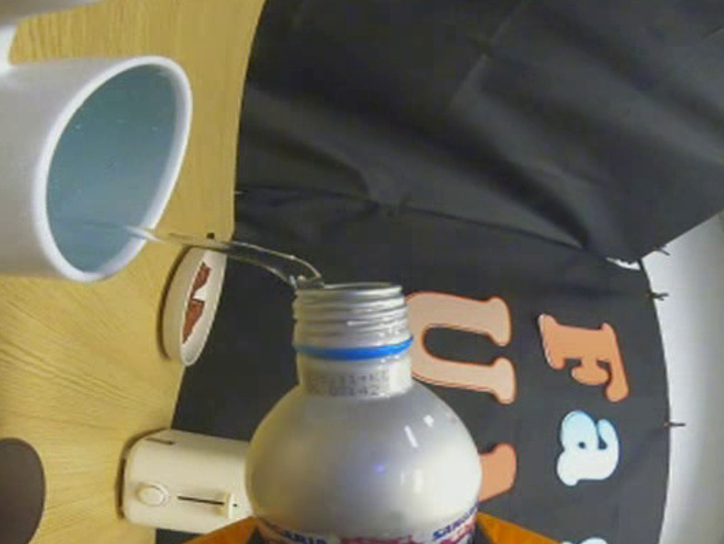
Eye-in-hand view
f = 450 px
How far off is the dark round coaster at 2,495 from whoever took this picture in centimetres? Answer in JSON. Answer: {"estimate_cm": 16.0}
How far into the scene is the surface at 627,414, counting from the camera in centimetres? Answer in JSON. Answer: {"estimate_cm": 95.0}
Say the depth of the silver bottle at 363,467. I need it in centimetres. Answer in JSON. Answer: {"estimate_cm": 9.0}
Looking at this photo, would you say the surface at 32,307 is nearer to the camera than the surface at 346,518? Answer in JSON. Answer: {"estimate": false}
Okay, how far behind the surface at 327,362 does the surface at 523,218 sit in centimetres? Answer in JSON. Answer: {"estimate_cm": 95.1}
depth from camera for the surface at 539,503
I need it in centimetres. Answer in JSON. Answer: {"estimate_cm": 80.4}
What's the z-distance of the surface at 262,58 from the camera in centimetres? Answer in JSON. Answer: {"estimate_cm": 71.1}
